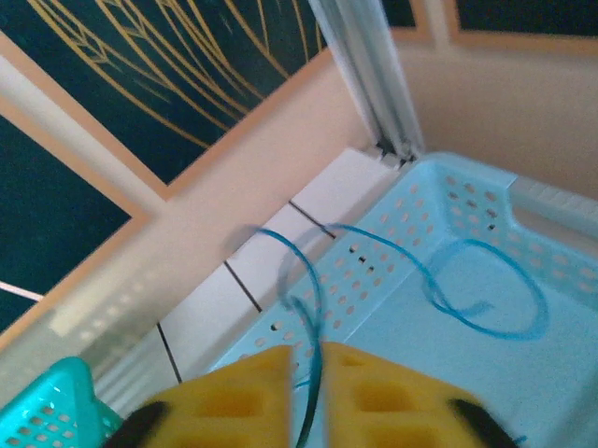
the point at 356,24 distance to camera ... 338 mm
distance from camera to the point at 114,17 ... 265 mm
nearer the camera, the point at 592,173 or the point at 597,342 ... the point at 597,342
